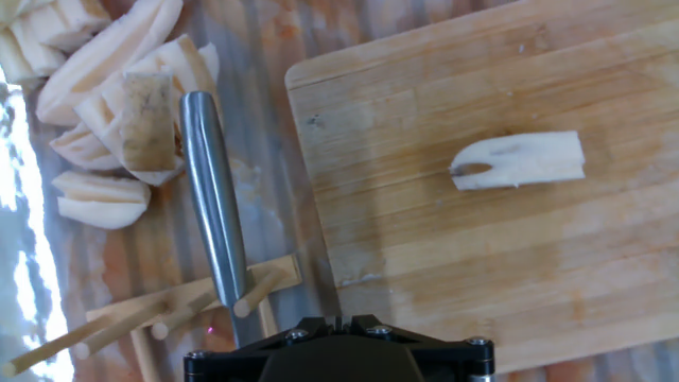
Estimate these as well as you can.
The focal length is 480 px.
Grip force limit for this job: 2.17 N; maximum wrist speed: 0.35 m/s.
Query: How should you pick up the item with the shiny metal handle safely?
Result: Grip it firmly by the metal handle and keep the other end pointed away from people.
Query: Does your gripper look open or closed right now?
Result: It looks closed.
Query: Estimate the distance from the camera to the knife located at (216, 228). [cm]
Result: About 25.3 cm.
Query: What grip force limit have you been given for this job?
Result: 2.17 N
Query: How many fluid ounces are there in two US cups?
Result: 16 fluid ounces
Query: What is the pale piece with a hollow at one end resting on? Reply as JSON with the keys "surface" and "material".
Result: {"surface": "cutting board", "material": "wood"}
